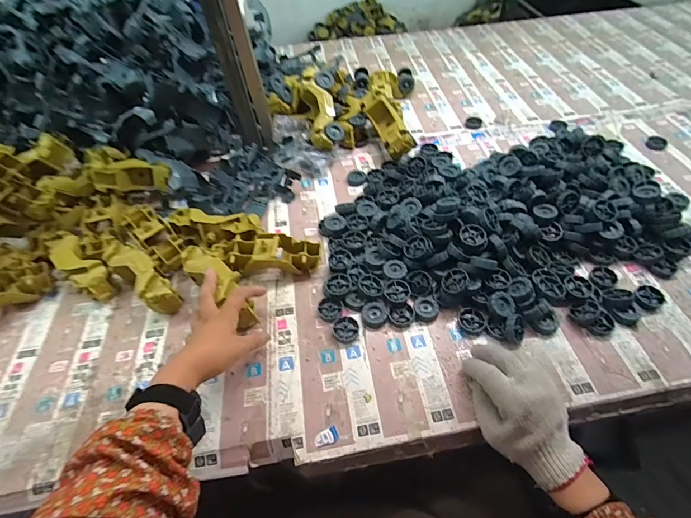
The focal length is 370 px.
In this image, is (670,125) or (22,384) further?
(670,125)

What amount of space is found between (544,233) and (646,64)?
2.327 feet

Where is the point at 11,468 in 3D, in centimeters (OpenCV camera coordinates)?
(-41.3, 26.0, 46.8)

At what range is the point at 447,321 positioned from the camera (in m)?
0.544

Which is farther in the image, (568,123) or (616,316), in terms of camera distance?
(568,123)

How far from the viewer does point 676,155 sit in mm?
711

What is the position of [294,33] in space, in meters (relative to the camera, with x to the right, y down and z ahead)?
(-0.280, -1.254, 2.081)

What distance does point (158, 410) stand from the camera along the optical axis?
35.4 centimetres

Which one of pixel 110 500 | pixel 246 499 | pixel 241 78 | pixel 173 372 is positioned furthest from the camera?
pixel 241 78

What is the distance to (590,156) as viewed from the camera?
67.5 centimetres

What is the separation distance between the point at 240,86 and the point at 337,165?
23.6 centimetres

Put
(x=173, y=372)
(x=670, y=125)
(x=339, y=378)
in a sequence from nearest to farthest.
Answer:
(x=173, y=372) < (x=339, y=378) < (x=670, y=125)

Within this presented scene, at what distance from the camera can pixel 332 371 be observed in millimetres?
507

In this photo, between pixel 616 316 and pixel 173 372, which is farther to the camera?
pixel 616 316

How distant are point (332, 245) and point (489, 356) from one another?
31.1 cm

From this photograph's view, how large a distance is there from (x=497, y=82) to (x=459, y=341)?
756 mm

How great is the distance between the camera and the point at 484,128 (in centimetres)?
84.2

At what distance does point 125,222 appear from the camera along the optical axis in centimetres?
66.6

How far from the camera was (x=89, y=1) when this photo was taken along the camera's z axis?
27.28 inches

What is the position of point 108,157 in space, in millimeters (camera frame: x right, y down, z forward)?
(-454, -195, 730)

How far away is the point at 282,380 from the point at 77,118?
2.126 feet

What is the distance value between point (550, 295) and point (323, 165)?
480 mm

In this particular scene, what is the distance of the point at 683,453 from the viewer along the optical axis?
98.0 centimetres
